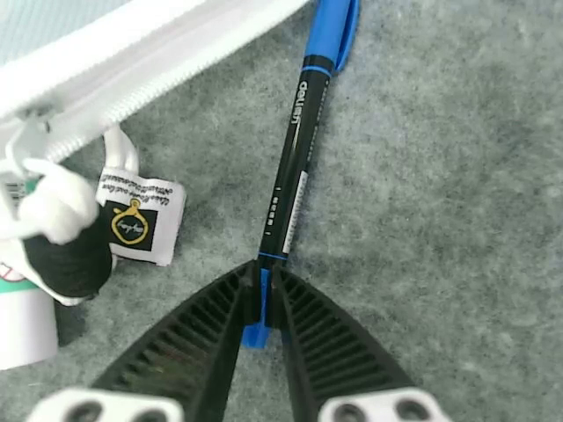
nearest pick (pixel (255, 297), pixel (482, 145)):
pixel (255, 297)
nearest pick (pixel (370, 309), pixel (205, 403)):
pixel (205, 403)
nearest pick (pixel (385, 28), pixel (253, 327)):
pixel (253, 327)
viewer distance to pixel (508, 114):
0.143m
